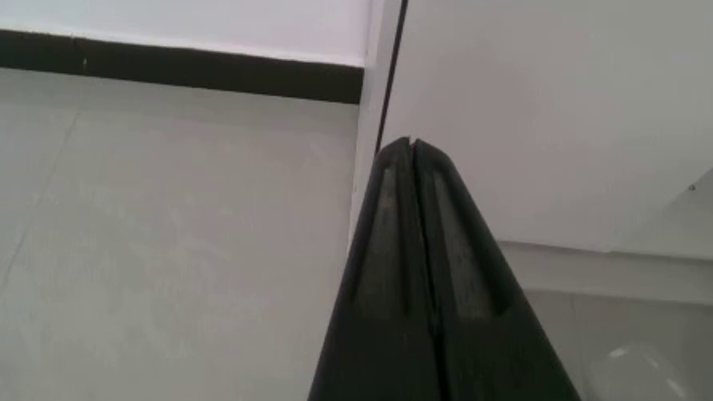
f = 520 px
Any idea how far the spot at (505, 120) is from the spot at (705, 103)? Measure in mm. 136 millimetres
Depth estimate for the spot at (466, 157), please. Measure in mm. 418 millimetres
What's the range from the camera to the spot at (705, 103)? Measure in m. 0.350 metres
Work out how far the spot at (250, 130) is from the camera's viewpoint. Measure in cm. 73.6 centimetres
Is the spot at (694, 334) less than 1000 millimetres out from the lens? Yes
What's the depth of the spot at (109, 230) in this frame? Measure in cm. 64.8 centimetres
